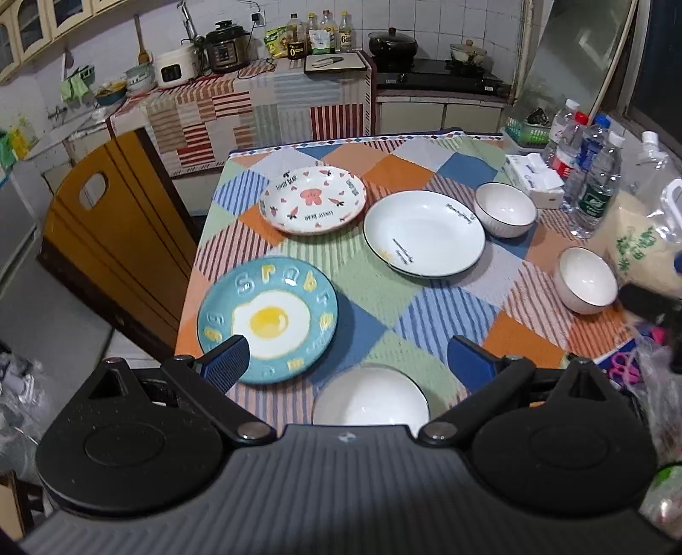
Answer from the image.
Operator: Tell me if the carrot-and-bear plate at (316, 199) is up or down from the bowl at (586, 284) in this photo.
Robot: Up.
Operator: Based on the image, is the white plate at (425, 234) less than 30 cm across?
Robot: Yep.
Operator: With the carrot-and-bear plate at (316, 199) as the goal, is the required motion of the bowl at (586, 284) to the left or to the right in the image?
Robot: Left.
